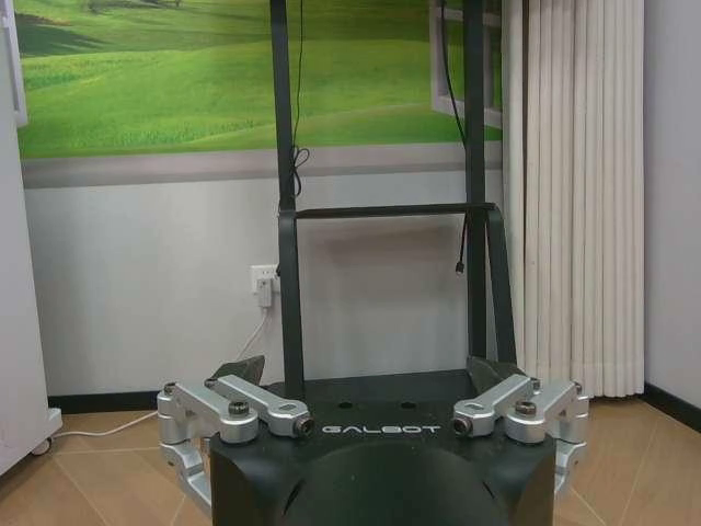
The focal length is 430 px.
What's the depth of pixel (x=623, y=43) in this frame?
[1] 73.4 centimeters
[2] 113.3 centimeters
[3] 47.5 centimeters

[2]

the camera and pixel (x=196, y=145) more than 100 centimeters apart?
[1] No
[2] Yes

[2]

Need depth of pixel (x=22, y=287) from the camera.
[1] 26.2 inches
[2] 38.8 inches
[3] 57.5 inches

[2]

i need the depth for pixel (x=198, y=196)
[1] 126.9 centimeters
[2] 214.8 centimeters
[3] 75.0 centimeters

[1]

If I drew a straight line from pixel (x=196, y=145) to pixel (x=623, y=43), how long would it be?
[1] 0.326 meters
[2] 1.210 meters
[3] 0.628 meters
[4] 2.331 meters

[2]

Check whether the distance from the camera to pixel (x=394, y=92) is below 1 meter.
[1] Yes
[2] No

[2]

